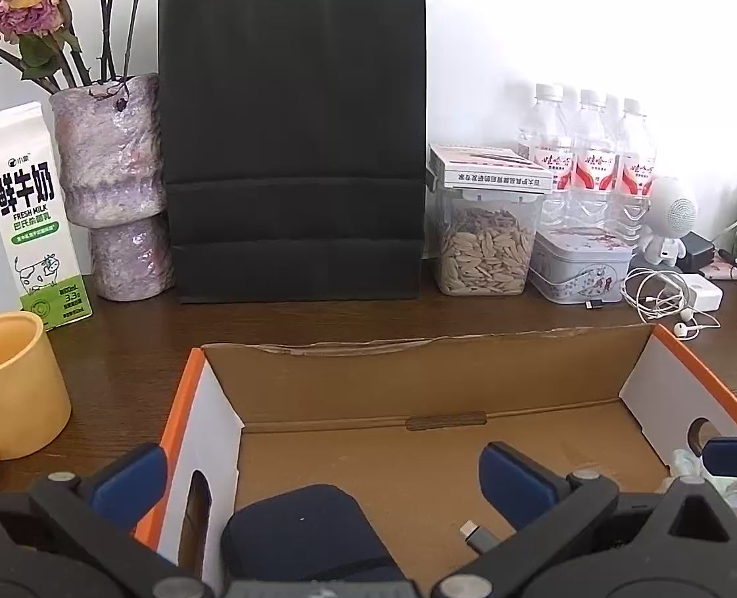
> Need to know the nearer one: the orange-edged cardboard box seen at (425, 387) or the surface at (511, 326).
orange-edged cardboard box seen at (425, 387)
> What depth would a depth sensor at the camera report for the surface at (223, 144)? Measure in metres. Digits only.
0.439
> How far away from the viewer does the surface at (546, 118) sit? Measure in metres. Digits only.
0.526
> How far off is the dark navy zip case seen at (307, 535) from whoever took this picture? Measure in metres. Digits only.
0.213
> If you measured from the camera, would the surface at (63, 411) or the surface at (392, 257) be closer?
surface at (63, 411)
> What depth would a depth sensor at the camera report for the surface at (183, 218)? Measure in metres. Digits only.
0.462
